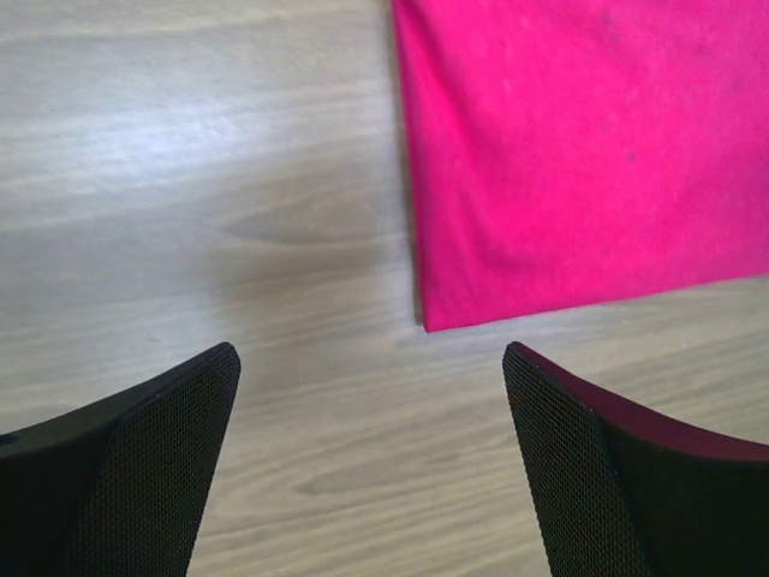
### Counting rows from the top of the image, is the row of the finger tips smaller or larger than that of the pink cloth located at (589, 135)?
larger

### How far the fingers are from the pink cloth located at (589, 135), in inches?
6.3 inches

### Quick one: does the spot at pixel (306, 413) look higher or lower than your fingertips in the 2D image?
lower

